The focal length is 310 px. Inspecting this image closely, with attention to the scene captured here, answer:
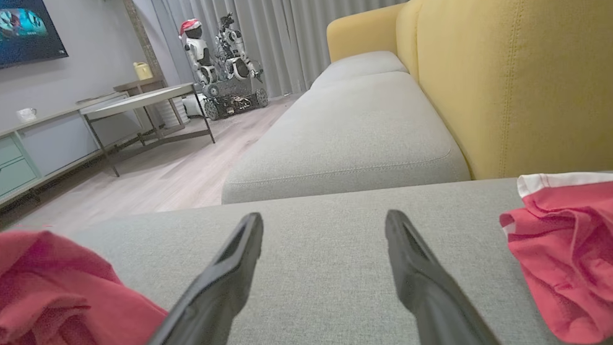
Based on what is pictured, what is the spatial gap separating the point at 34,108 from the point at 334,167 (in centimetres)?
257.3

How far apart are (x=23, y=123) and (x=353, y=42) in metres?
2.50

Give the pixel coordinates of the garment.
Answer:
(35,296)

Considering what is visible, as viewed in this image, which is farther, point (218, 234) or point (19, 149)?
point (19, 149)

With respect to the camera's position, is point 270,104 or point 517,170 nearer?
point 517,170

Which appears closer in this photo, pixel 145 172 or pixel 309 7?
pixel 145 172

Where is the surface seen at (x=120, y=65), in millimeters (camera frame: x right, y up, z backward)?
(-1867, 1073, -3200)

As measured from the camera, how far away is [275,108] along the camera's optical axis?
3309mm

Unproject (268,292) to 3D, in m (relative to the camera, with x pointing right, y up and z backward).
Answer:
(-0.037, -0.118, -0.294)

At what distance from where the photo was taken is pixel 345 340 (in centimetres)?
22.8

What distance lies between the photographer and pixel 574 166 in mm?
486

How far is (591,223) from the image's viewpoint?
0.612 ft

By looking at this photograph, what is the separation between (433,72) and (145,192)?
5.371ft

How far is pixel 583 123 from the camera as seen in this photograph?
0.46 m

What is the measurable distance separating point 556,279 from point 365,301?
0.14 metres

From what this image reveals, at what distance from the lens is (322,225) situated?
387 mm

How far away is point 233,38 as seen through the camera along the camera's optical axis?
3405mm

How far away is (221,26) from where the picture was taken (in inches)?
136.01
